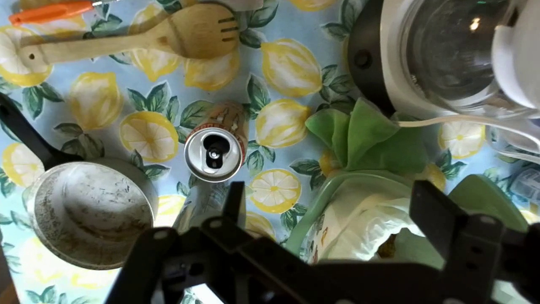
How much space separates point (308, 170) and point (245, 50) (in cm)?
19.1

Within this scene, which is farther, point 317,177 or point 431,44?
point 317,177

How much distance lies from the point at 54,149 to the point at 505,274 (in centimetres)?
46.9

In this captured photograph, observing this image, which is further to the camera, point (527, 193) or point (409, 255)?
point (527, 193)

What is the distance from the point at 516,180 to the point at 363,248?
14.38 inches

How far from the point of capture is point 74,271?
0.503 meters

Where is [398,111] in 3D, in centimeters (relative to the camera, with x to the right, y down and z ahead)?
(16.6, -5.6, 40.7)

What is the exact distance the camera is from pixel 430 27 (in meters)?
0.336

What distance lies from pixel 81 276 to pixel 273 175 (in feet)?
1.180

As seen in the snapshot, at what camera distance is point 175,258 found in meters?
0.103

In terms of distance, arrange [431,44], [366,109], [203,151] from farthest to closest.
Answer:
[366,109]
[431,44]
[203,151]

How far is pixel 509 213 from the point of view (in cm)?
33.0

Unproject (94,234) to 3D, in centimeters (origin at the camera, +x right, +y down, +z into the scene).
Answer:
(-27.4, 12.4, 47.8)

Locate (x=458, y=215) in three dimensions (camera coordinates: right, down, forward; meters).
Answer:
(0.075, 0.025, 0.125)

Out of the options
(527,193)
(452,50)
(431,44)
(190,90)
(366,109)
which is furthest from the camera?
(527,193)

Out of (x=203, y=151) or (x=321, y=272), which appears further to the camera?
(x=203, y=151)

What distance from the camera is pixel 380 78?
0.382 meters

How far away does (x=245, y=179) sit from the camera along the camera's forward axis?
0.462 m

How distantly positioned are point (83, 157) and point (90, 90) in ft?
0.321

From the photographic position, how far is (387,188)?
310 mm

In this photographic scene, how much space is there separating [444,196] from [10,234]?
0.598 metres

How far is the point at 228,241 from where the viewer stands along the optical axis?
0.104 m

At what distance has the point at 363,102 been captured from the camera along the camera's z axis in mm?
388
